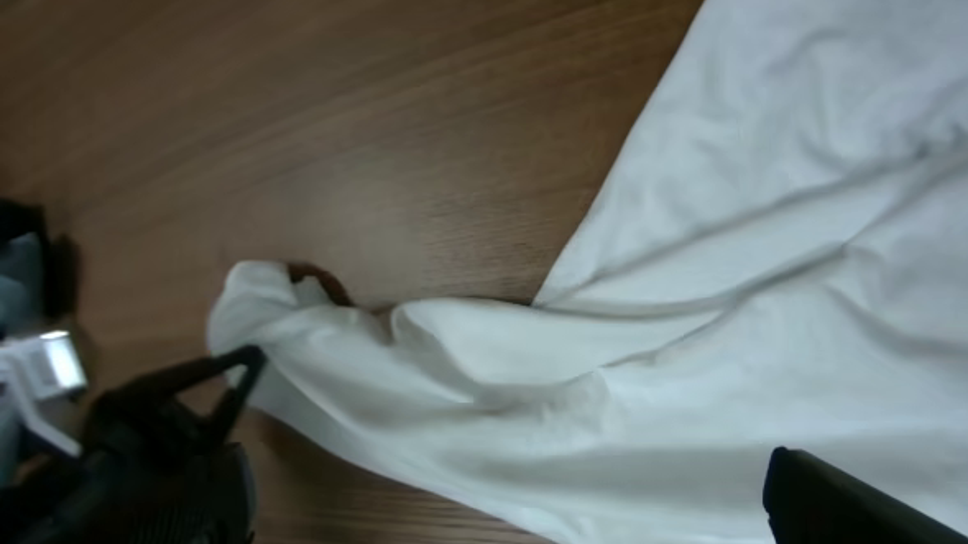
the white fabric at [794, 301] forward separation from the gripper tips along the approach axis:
15.9 cm
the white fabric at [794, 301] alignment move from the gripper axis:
Right 13.2 cm, down 4.8 cm
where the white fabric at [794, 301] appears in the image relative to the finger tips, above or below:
Above
